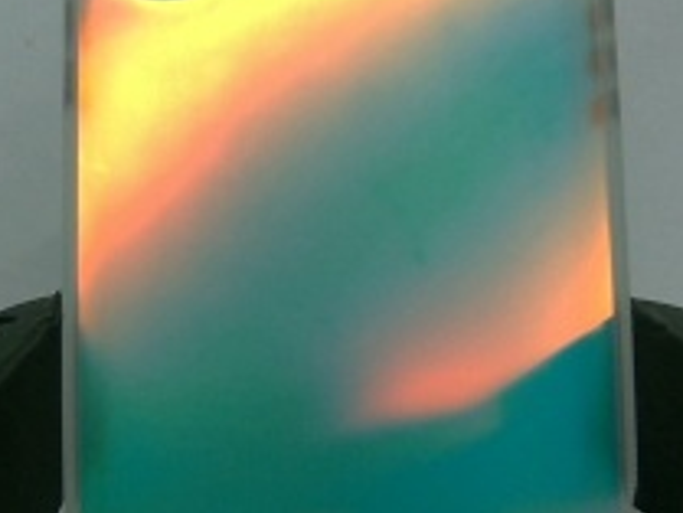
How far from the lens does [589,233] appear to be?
85 mm

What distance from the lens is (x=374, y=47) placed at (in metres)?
0.084

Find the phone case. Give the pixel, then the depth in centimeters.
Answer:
(344,321), 8.0 centimeters

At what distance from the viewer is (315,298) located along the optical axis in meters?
0.080

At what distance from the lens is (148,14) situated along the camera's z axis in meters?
0.082

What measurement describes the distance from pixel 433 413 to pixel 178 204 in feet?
0.122

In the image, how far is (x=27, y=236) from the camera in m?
0.155

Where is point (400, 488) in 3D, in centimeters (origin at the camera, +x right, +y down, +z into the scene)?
(0.6, 2.6, 7.8)

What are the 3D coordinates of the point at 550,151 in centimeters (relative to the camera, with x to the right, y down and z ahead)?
(2.4, -1.2, 8.5)

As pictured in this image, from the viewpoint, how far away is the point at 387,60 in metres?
0.084

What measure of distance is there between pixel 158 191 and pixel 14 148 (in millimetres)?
102

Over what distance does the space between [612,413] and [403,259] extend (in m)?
0.030

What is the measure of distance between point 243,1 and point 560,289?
0.163 feet

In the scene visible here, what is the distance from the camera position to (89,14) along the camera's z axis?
8.2 cm

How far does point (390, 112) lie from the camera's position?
83 millimetres
